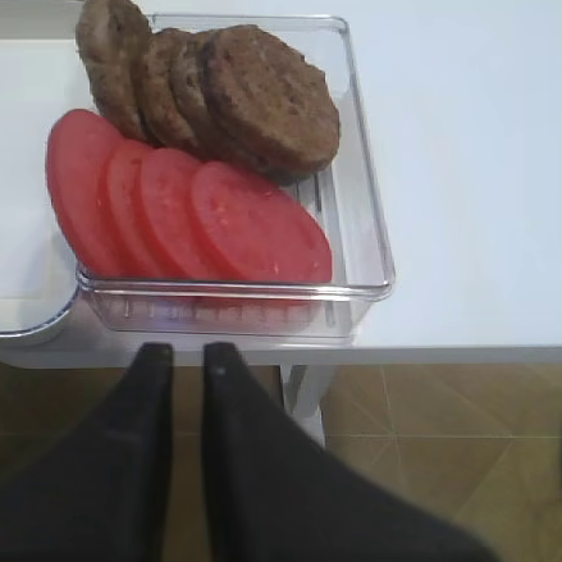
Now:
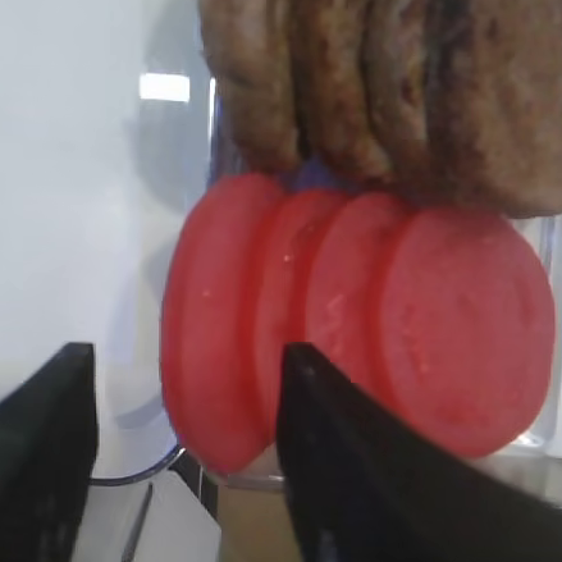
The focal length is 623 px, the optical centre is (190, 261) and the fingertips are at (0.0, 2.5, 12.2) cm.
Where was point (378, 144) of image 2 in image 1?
[182, 116]
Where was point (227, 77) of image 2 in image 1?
[89, 58]
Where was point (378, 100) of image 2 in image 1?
[177, 93]
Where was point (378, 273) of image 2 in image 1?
[189, 176]
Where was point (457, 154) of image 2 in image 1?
[219, 102]
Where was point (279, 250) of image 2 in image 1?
[124, 160]
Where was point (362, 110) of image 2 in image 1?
[171, 99]
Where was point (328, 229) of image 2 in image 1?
[154, 155]
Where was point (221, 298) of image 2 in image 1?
[82, 171]
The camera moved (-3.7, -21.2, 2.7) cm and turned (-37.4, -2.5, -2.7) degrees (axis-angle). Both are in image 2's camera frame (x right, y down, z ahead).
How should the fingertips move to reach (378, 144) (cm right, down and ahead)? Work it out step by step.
In image 1: (182, 116)
Lens distortion: small
With the camera's turn undone = (182, 116) rotated by (37.4, 2.5, 2.7) degrees = (237, -495)
Shift in y = -495 − 144 = -639 px
Pixels from centre = -495 − 261 = -756 px
Depth = (focal length × move down − pixels from centre × move ahead) ÷ shift = (623 × (-21.2) − (-756) × 2.7) ÷ (-639) = (-13207.6 − (-2041.2)) ÷ (-639) = -11166.4 ÷ (-639) = 17.5 cm
Right of the camera = (x − centre x) × depth ÷ focal length = (378 − 190) × 17.5 ÷ 623 = 5.3 cm
Down from the camera = (y − centre y) × depth ÷ focal length = (144 − 261) × 17.5 ÷ 623 = -3.3 cm
Offset = (right, down, depth) − fingertips = (5.3, -3.3, 17.5) − (0.0, 2.5, 12.2) = (5.3, -5.8, 5.3) cm
Between the fingers? no
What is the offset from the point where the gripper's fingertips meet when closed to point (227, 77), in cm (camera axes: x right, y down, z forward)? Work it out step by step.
In image 1: (89, 58)
Lens distortion: small
With the camera's turn undone = (89, 58) rotated by (37.4, 2.5, 2.7) degrees = (90, -647)
Shift in y = -647 − 77 = -724 px
Pixels from centre = -647 − 261 = -908 px
Depth = (focal length × move down − pixels from centre × move ahead) ÷ shift = (623 × (-21.2) − (-908) × 2.7) ÷ (-724) = (-13207.6 − (-2451.6)) ÷ (-724) = -10756 ÷ (-724) = 14.9 cm
Right of the camera = (x − centre x) × depth ÷ focal length = (227 − 190) × 14.9 ÷ 623 = 0.9 cm
Down from the camera = (y − centre y) × depth ÷ focal length = (77 − 261) × 14.9 ÷ 623 = -4.4 cm
Offset = (right, down, depth) − fingertips = (0.9, -4.4, 14.9) − (0.0, 2.5, 12.2) = (0.9, -6.9, 2.7) cm
Between the fingers? no
